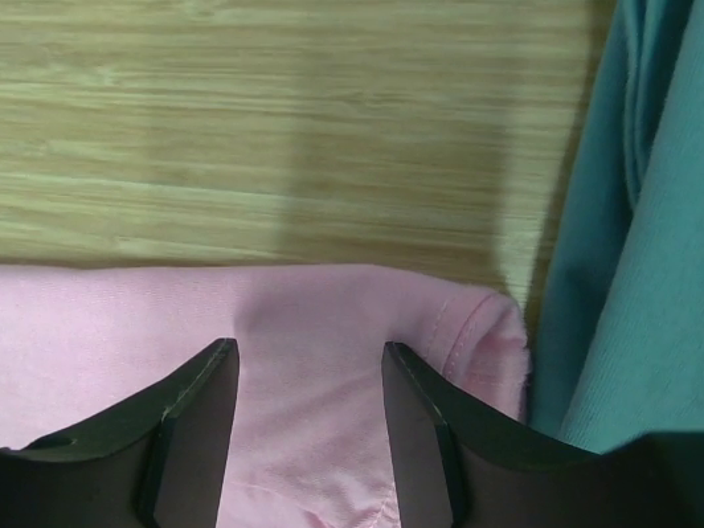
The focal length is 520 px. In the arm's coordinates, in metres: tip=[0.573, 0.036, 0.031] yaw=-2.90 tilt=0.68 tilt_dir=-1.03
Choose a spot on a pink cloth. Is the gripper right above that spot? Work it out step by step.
Pink cloth: pixel (7, 353)
Going straight down, the gripper lands at: (314, 344)
Offset right in the picture ~ -0.117 m
Offset up in the picture ~ -0.015 m
Picture right, in the arm's axes = (cos(yaw), sin(yaw)) = (cos(-2.90), sin(-2.90)) = (-0.971, -0.239)
Picture up, in the arm's axes = (-sin(yaw), cos(yaw)) = (0.239, -0.971)
Move = offset right * picture right + offset up * picture up = -0.117 * (-0.971, -0.239) + (-0.015) * (0.239, -0.971) = (0.110, 0.043) m
New position = tip + move = (0.573, 0.036) + (0.110, 0.043) = (0.683, 0.079) m
Distance to move = sqrt(0.110**2 + 0.043**2) = 0.118 m
Lined up (within 0.02 m)? 0.118 >= 0.02, so no
